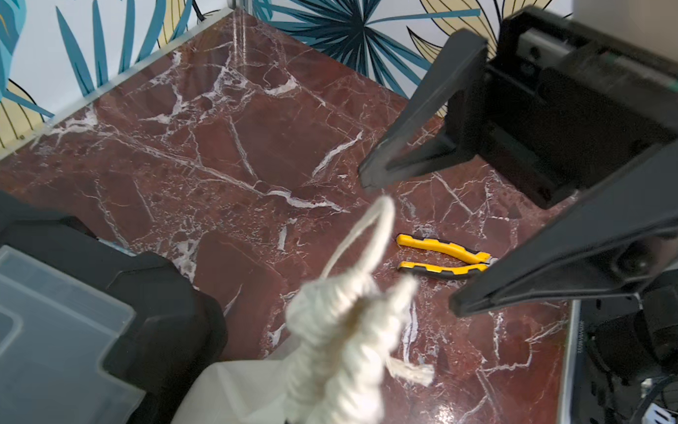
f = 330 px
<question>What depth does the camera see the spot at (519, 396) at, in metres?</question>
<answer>The camera is 0.375 metres from the spot at (519, 396).</answer>
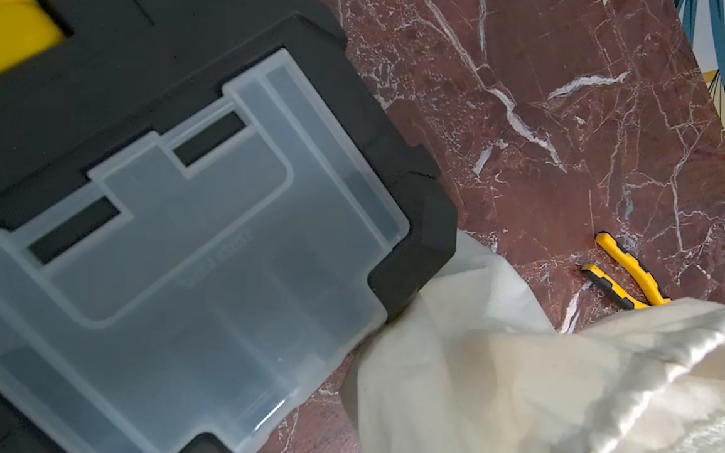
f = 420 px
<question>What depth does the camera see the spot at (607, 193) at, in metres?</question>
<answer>The camera is 0.437 metres from the spot at (607, 193).</answer>
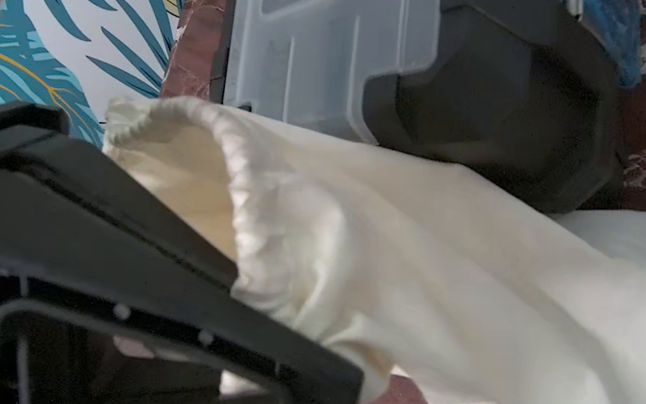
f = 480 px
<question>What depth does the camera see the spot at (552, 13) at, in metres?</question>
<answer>The camera is 0.178 metres from the spot at (552, 13).</answer>
